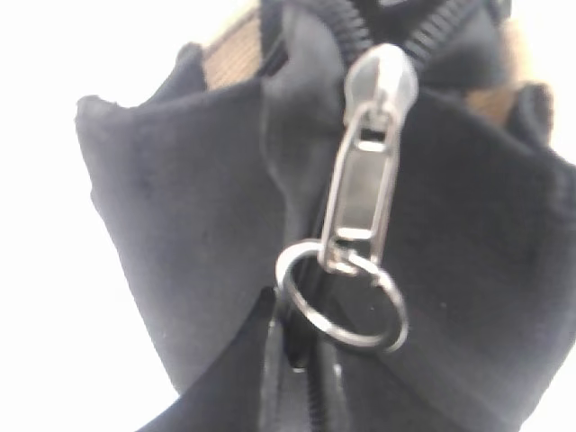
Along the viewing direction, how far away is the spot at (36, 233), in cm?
26.8

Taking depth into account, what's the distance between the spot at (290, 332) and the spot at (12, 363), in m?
0.201

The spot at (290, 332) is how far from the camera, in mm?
96

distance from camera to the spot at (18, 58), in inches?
13.5

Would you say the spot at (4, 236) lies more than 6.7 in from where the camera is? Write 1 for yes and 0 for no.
1

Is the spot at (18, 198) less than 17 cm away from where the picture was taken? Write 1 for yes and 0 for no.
0

